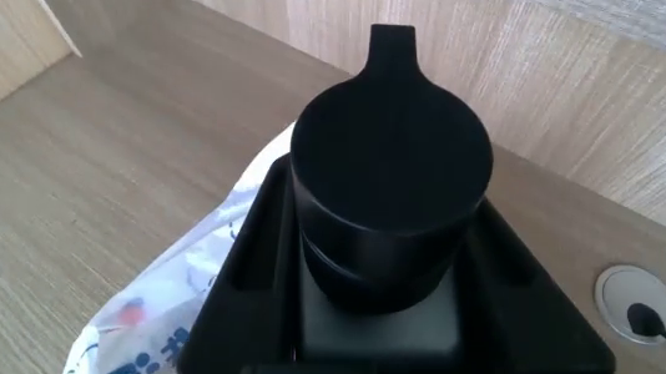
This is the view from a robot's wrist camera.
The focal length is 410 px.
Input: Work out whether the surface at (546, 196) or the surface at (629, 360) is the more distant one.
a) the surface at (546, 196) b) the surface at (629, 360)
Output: a) the surface at (546, 196)
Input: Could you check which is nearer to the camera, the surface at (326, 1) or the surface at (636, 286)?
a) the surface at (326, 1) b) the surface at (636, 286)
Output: b) the surface at (636, 286)
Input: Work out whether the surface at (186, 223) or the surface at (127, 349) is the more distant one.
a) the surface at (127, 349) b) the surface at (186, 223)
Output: b) the surface at (186, 223)
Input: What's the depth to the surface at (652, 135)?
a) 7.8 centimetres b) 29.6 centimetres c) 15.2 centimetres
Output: b) 29.6 centimetres
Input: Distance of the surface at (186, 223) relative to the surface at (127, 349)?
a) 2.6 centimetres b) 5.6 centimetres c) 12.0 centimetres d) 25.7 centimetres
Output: c) 12.0 centimetres
